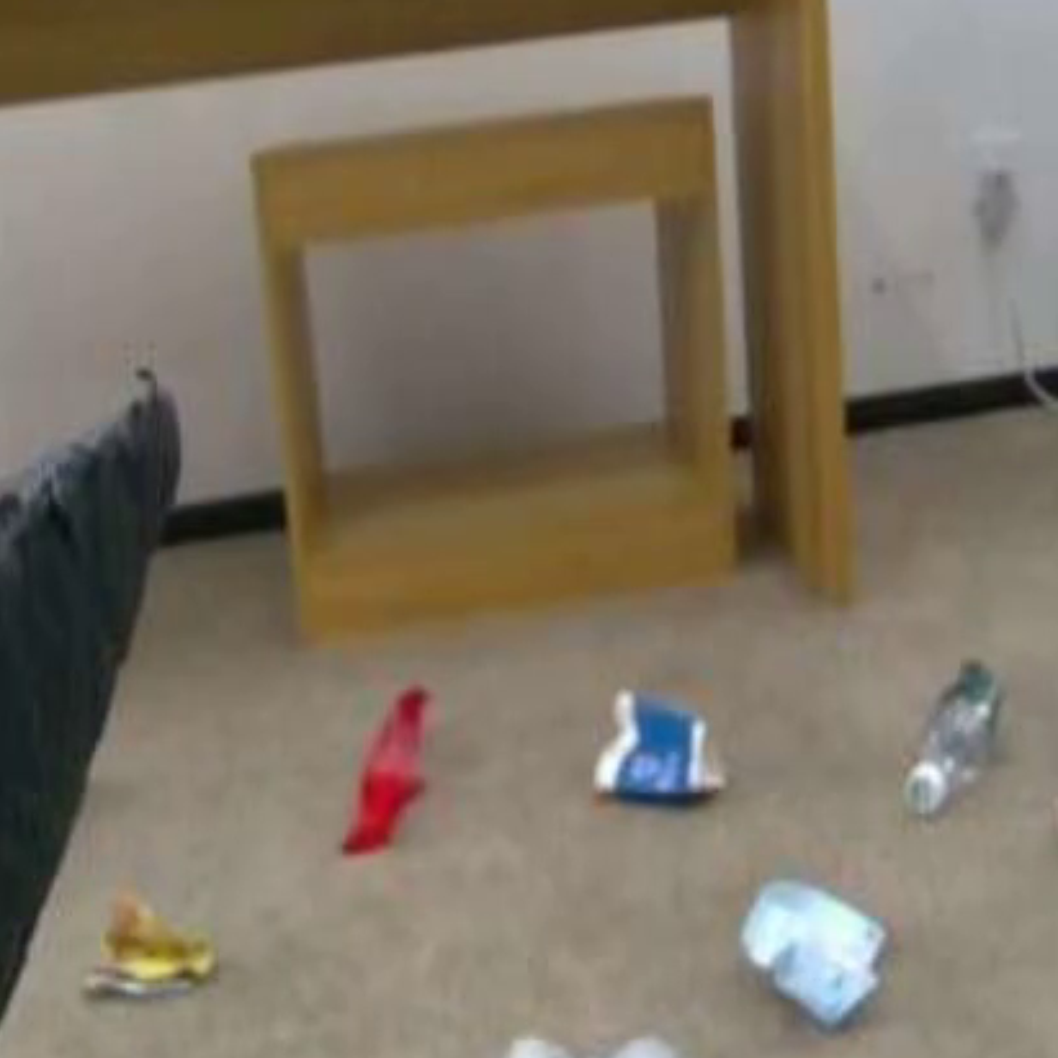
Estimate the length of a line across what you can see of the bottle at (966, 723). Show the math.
Real size: about 13.9 cm
Opposite edges: (932, 813), (987, 669)
Apparent size = sqrt((987 - 932)^2 + (813 - 669)^2) = 154 px
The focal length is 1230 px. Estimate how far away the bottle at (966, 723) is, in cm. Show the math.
Depth = focal length * real size / apparent size = 1230 * 13.9 / 154 = 111.0 cm
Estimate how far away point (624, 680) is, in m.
1.399
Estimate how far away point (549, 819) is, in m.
1.159
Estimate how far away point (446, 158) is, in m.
1.520
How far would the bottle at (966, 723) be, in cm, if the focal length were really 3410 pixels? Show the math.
Depth = focal length * real size / apparent size = 3410 * 13.9 / 154 = 307.8 cm
